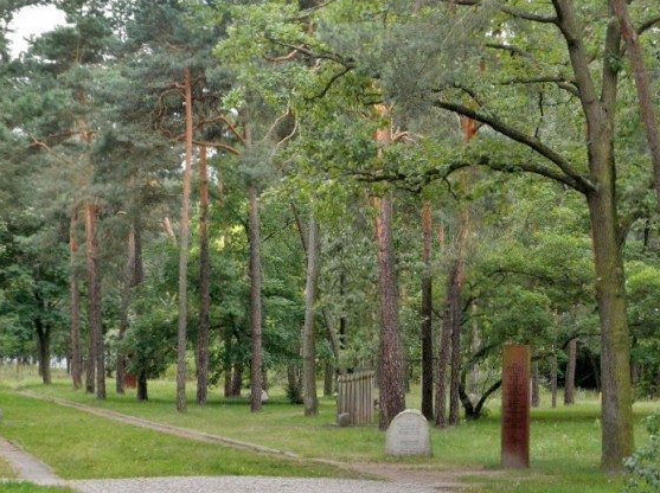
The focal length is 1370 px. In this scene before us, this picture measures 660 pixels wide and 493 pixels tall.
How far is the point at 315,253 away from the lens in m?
43.2

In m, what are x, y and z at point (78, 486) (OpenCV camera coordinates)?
(-3.35, 3.21, 18.66)

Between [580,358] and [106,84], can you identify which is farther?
[580,358]

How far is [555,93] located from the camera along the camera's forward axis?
2350 centimetres

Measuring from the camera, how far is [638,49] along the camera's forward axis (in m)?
18.5

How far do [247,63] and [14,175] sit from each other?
16.0 meters

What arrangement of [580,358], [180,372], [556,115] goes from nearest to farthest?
[556,115], [180,372], [580,358]

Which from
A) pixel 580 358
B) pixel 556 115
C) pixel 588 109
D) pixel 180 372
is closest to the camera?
pixel 588 109

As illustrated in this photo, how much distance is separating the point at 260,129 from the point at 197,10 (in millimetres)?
6860

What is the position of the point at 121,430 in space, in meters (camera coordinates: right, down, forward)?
(-4.87, 4.31, 32.59)

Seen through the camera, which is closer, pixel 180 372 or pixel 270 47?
pixel 270 47

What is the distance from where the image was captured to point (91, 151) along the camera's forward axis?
4533 cm

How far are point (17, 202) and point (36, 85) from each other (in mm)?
3095

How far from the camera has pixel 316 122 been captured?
826 inches

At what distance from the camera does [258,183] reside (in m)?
41.7

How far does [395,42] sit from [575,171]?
12.4ft

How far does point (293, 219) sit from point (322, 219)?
3271 cm

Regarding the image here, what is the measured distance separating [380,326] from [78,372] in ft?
119

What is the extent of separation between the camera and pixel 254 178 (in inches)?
1621

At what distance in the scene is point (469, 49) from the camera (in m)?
18.5

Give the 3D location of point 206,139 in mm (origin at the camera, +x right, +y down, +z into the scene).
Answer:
(-4253, -3715, 47924)

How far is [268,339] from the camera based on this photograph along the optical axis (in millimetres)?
51335
